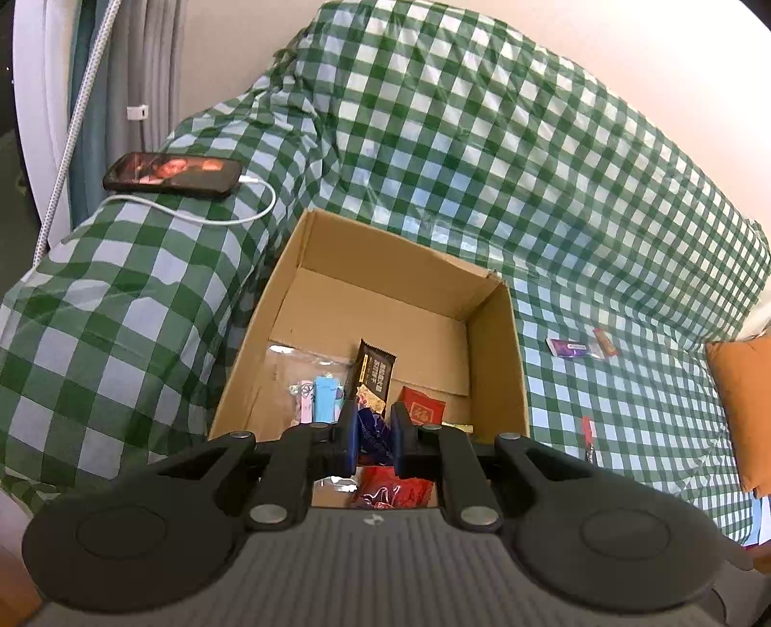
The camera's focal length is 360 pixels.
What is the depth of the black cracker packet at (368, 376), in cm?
42.5
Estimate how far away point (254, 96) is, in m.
0.509
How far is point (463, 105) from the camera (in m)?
0.539
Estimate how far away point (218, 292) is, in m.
0.322
